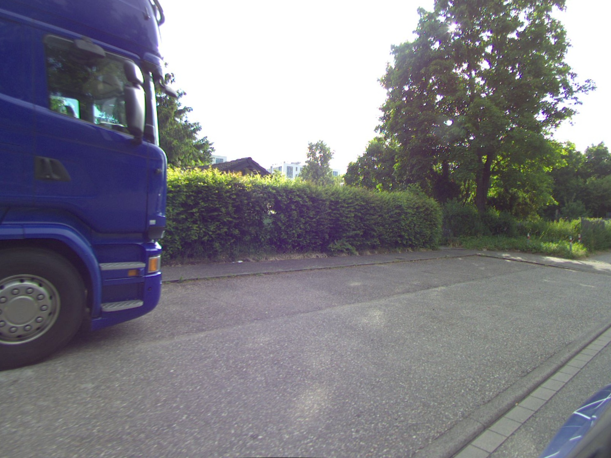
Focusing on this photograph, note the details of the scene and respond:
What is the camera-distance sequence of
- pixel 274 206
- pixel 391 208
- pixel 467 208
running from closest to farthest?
pixel 274 206 < pixel 391 208 < pixel 467 208

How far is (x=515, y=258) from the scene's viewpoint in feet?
49.7

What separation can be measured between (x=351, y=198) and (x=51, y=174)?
33.9 ft

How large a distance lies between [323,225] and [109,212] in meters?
8.64

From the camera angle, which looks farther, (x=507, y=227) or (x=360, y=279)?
(x=507, y=227)

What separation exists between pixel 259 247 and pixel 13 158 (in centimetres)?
758

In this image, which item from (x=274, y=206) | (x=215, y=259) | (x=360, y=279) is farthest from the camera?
(x=274, y=206)

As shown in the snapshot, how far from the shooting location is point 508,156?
2064 centimetres

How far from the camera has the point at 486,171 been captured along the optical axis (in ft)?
71.8

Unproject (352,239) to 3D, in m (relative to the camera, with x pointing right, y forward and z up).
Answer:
(1.57, 13.03, -0.34)

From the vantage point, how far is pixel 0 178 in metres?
2.98

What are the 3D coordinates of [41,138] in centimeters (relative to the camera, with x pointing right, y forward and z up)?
(-230, 315, 76)

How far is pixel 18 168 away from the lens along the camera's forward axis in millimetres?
3061

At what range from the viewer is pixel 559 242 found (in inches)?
726

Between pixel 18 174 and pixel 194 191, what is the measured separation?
19.3ft

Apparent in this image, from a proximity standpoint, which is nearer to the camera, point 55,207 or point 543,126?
point 55,207

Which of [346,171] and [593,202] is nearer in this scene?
[346,171]

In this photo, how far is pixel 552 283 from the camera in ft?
32.8

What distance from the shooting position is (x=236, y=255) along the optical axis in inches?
382

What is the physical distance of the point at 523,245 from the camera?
61.0ft

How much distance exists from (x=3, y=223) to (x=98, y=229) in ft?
2.46

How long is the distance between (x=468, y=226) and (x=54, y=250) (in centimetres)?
1984

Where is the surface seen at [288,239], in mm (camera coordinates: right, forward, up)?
(-499, 10948, -285)
